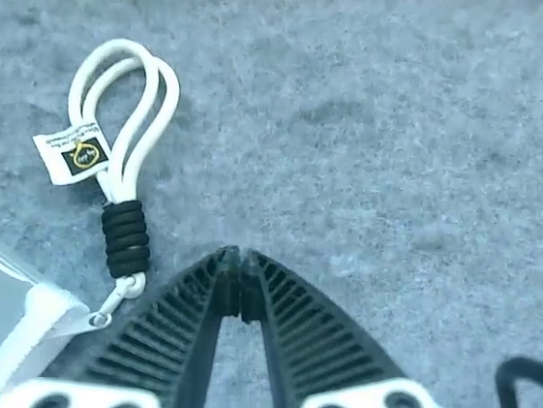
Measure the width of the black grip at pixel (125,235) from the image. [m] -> It's about 0.017 m across.
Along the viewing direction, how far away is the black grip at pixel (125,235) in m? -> The black grip at pixel (125,235) sits about 0.180 m away.
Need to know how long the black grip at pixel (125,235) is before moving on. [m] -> About 0.030 m, I think.
